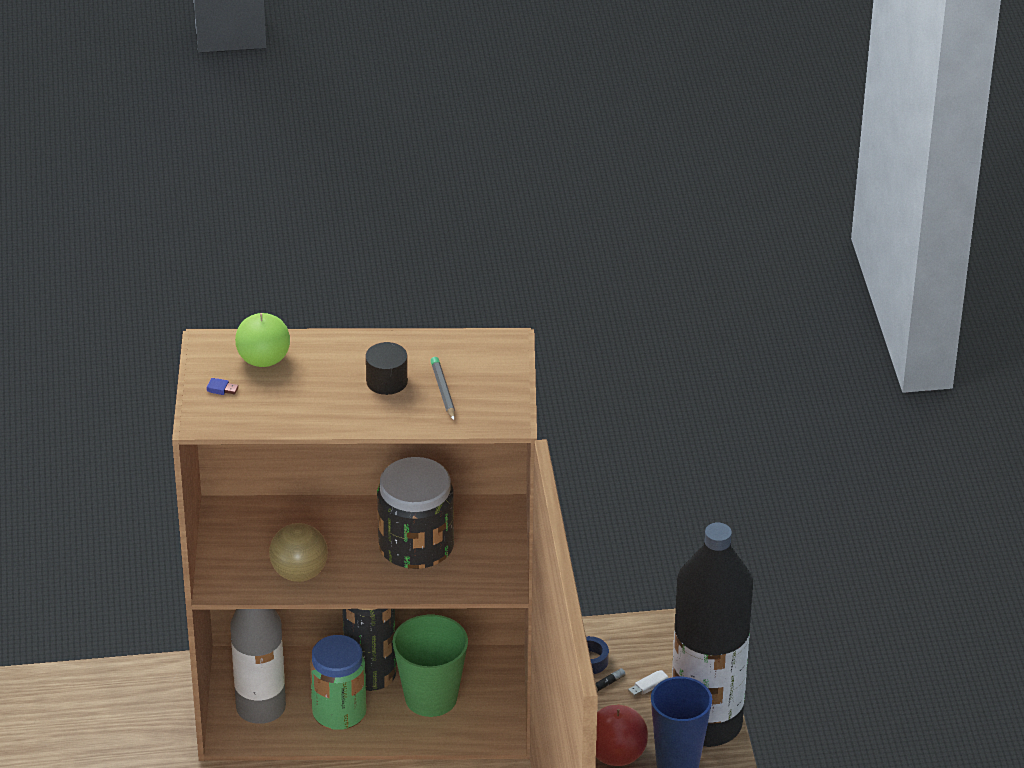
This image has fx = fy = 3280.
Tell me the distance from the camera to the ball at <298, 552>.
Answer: 3.70 m
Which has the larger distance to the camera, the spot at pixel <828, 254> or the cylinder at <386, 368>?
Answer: the spot at pixel <828, 254>
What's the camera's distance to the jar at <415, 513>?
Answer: 3.71 m
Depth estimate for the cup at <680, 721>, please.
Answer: 3.79 m
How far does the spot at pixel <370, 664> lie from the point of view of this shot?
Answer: 3.93 m
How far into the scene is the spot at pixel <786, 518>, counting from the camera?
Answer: 5.12 m
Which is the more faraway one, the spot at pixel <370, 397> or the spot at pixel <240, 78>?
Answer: the spot at pixel <240, 78>
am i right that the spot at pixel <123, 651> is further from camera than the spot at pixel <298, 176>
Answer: no
